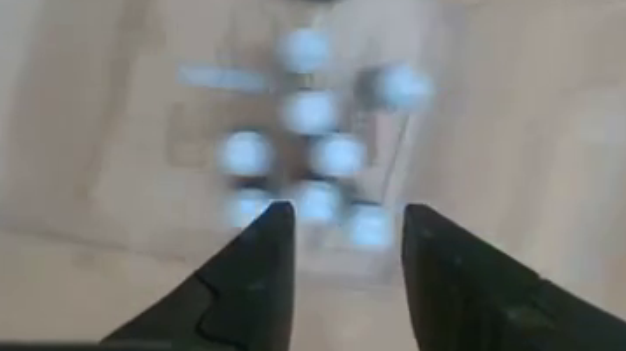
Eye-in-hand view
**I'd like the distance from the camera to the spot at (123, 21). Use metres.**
0.240 m

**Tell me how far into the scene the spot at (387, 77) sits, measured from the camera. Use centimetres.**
21.8 cm

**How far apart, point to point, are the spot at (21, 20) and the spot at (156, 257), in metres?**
0.118 m

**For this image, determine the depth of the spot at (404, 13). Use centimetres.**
24.8 cm

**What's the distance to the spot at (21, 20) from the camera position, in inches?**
9.3 in

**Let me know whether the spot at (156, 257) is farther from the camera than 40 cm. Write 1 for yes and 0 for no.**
0

